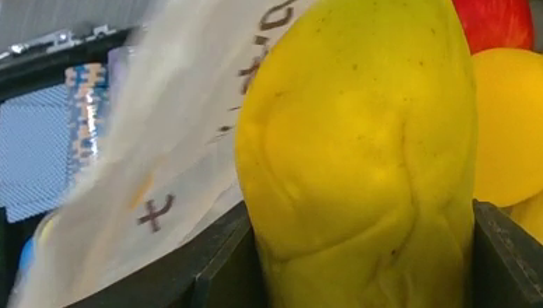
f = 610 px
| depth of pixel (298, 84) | 10.7cm |
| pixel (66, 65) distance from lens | 48.3cm |
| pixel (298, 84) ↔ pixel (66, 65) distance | 41.0cm |
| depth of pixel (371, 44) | 10.5cm |
